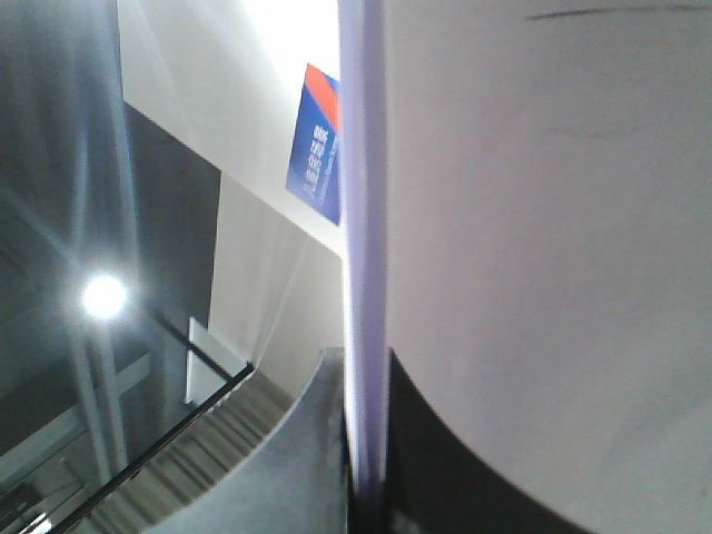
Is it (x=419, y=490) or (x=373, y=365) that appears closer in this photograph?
(x=419, y=490)

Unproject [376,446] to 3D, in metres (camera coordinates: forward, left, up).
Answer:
(0.091, -0.004, -0.033)

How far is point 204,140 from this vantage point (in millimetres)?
2357

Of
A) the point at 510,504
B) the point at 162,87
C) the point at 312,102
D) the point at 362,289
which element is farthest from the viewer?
the point at 162,87

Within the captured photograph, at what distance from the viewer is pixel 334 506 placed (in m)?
0.063

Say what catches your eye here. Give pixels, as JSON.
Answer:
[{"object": "white paper", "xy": [534, 223]}]

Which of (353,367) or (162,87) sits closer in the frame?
(353,367)

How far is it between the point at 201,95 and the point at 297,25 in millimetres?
611

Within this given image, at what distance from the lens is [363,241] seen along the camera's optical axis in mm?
97

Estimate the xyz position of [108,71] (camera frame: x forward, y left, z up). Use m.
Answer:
(2.546, 1.118, 0.808)

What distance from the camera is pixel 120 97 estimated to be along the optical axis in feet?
8.752

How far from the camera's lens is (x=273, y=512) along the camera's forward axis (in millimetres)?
62

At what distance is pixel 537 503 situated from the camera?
0.227 feet

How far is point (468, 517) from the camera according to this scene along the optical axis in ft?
0.202

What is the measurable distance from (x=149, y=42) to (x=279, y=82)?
0.699 m

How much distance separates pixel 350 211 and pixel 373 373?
0.096ft

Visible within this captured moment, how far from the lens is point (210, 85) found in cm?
218.1
